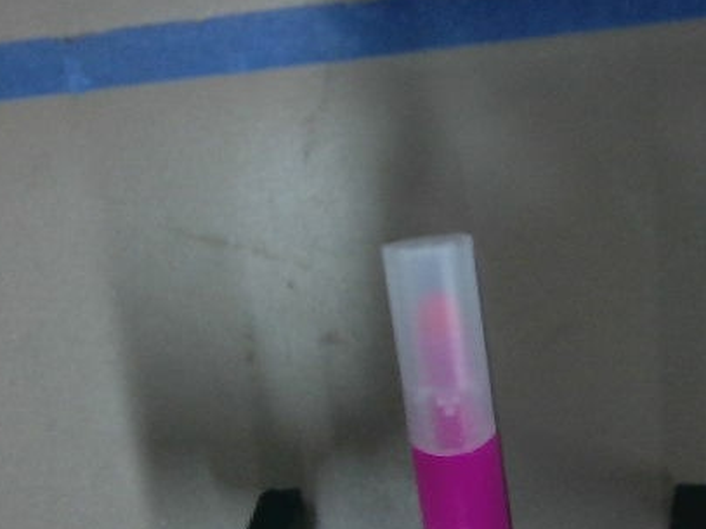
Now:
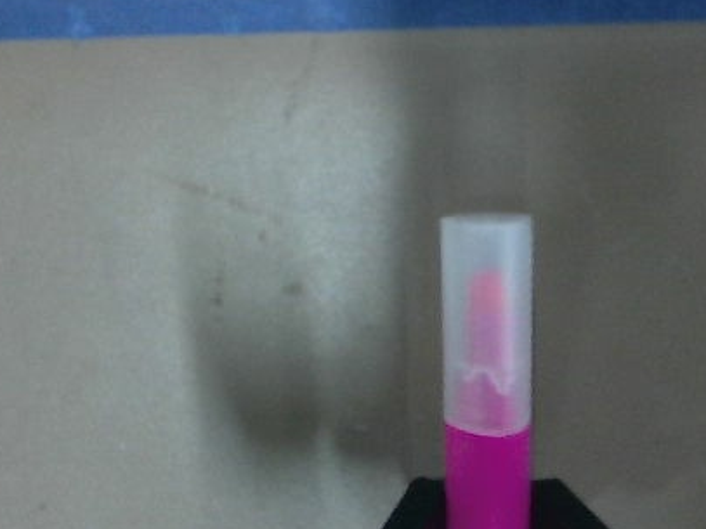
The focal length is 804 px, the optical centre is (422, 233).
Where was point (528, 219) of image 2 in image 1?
moved
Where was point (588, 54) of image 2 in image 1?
[622, 60]
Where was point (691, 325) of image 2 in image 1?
out of view
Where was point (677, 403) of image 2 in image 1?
out of view
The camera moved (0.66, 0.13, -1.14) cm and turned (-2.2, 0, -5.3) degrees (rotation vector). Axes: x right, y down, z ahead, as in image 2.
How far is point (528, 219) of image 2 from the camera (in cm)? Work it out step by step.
Same point in image 1: it moved, so can't triangulate
Depth ≈ 14.7 cm
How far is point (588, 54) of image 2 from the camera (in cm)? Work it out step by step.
Same point in image 1: (622, 60)
Lens distortion: small
Without the rotation = (622, 60) rotated by (2.2, 0, 5.3) degrees = (640, 47)
Disparity in x = 640 - 588 = 52 px
Pixels from centre = 640 - 422 = 218 px
Depth = (focal length · move right - pixels from centre · move ahead) / disparity = (804 · 0.66 - 218 · (-1.14)) / 52 = (530.64 - (-248.52)) / 52 = 779.16 / 52 = 15.0 cm
